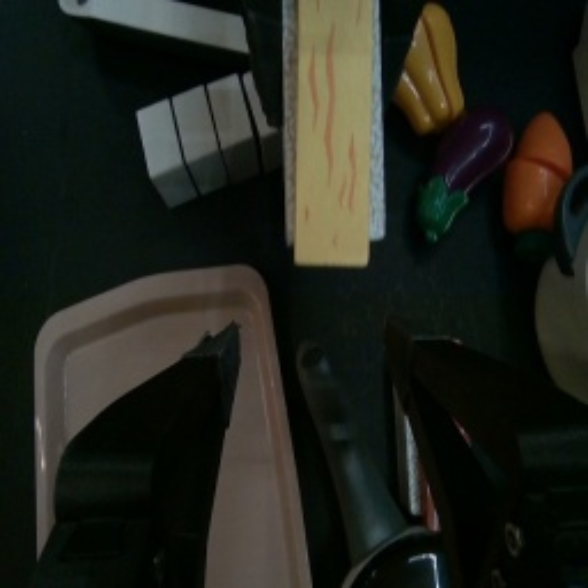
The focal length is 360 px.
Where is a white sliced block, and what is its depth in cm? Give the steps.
Pixel: (198, 141)
Edges: (183, 145), (214, 137)
Size in the image = sqrt((214 - 183)**2 + (145 - 137)**2) = 32 px
Real size ~ 1.9 cm
Depth = focal length * real size / size in the image = 360 * 1.9 / 32 = 21.4 cm
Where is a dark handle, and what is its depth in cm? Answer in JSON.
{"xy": [573, 207], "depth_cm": 20.8}
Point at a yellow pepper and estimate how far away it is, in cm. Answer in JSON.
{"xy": [430, 93], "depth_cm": 23.7}
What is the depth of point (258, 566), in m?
0.216
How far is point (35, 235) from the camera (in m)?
0.247
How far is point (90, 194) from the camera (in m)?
0.253
